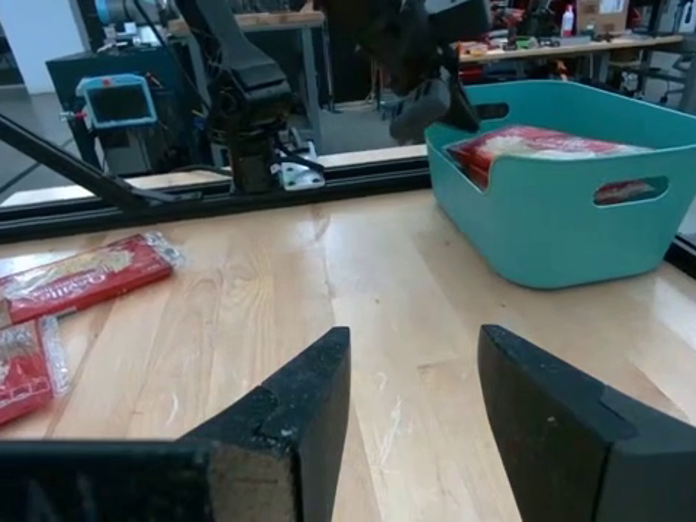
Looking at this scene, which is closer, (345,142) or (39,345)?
(39,345)

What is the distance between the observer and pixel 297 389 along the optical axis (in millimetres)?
72

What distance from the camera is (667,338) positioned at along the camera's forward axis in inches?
12.56

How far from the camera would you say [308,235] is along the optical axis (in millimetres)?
503

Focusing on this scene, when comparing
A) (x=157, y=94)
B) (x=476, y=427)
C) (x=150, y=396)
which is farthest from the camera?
(x=157, y=94)

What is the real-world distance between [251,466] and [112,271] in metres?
0.449

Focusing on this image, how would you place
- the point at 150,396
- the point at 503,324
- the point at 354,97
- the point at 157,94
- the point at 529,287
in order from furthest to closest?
1. the point at 354,97
2. the point at 157,94
3. the point at 529,287
4. the point at 503,324
5. the point at 150,396

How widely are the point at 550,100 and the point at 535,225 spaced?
0.261 meters

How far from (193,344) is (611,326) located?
31.2 cm

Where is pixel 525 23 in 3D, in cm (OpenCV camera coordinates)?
(116.3, -155.0, 300.0)

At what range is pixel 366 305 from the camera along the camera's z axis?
1.260 feet

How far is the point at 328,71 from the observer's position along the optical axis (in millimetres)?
3967

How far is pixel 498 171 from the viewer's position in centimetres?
33.4

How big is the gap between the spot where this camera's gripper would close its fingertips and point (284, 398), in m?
0.046

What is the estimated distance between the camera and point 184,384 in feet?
1.056

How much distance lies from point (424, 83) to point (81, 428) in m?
0.355

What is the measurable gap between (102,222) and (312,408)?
22.09 inches

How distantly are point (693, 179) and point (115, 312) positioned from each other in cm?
47.0

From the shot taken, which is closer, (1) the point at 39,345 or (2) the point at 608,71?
(1) the point at 39,345

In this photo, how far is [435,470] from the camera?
249 millimetres

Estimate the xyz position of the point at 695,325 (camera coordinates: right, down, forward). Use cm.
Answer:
(25.4, 4.7, 32.8)

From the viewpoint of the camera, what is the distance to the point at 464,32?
402 mm

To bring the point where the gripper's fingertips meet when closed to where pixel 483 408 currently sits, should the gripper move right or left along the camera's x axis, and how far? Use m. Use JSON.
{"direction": "right", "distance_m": 0.068}

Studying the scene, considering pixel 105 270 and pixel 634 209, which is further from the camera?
pixel 105 270

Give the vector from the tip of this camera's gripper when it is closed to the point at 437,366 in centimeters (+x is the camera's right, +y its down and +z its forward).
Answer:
(4.6, 5.3, 20.9)

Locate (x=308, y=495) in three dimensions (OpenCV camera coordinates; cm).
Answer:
(-0.5, 3.2, 6.5)

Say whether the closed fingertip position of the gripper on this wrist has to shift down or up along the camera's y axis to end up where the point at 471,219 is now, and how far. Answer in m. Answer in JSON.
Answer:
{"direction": "up", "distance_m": 0.056}
